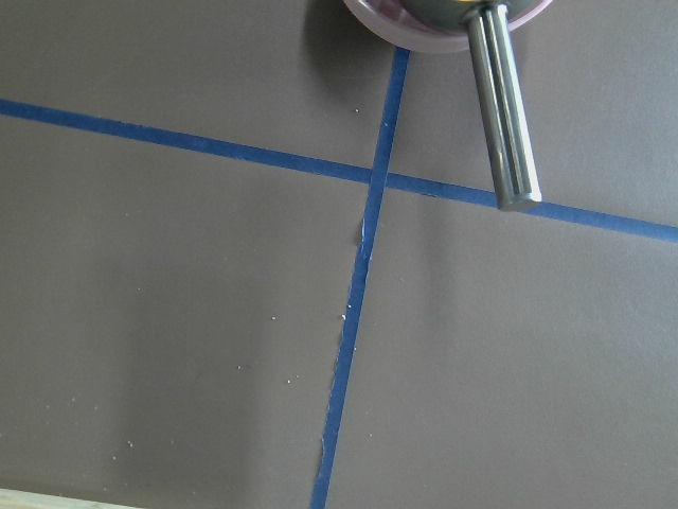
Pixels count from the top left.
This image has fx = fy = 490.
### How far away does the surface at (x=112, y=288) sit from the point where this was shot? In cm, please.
32.1

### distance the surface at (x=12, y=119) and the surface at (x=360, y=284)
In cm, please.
25.2

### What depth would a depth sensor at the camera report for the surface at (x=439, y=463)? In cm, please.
32.9

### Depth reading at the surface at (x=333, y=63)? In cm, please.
32.6

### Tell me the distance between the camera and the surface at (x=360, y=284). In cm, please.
32.7

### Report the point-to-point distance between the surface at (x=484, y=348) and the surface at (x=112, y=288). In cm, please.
25.0

